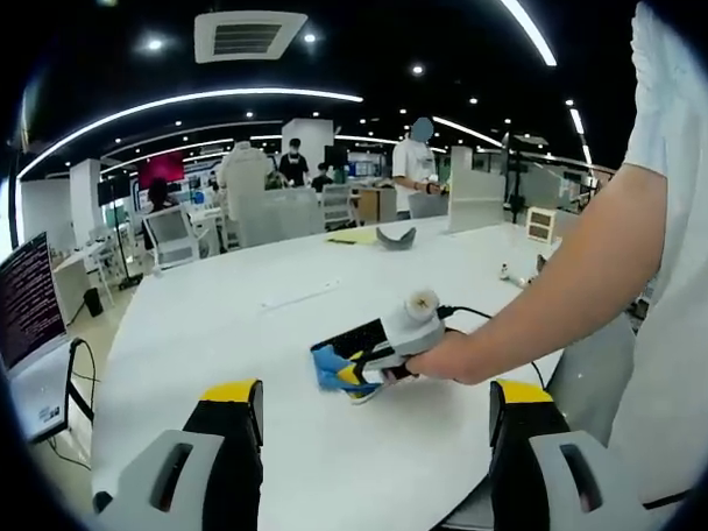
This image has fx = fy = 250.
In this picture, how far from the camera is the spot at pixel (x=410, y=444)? Roughly 26.1 cm.
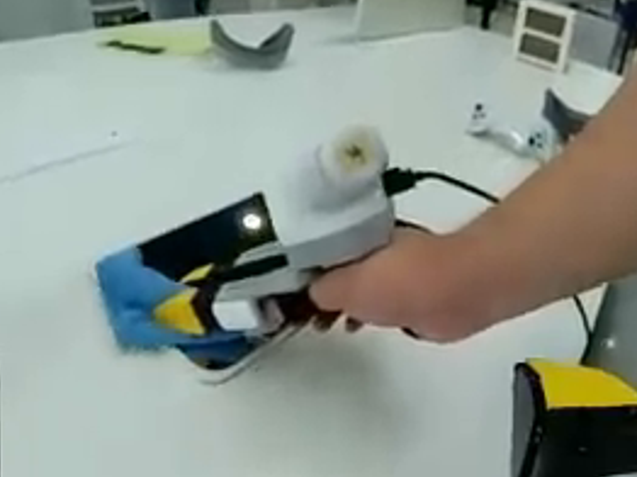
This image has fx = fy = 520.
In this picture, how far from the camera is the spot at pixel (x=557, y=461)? Roughly 8.0 cm.
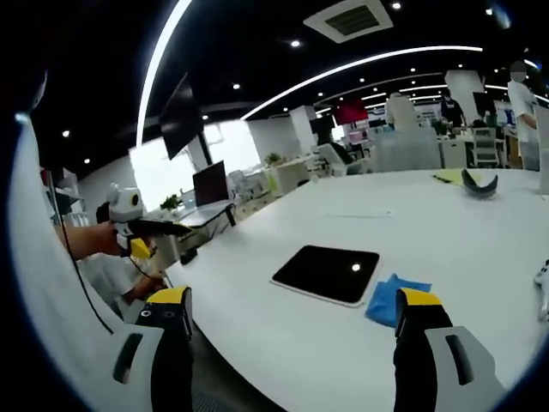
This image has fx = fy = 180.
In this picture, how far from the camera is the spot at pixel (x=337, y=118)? Roughly 282.6 cm.
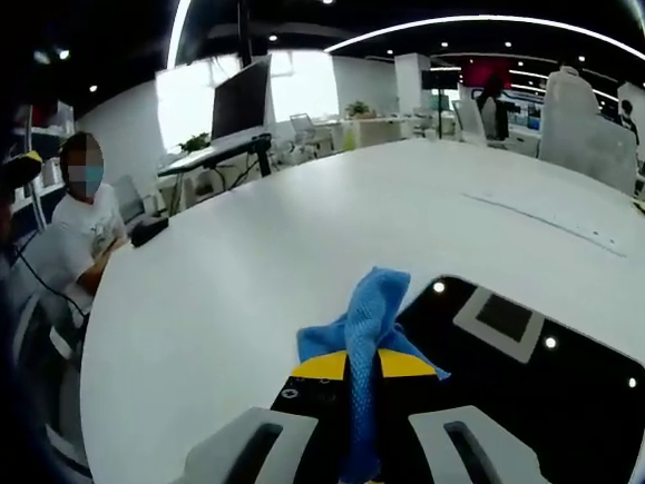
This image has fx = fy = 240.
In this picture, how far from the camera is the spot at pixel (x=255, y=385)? Roughly 12.3 cm.
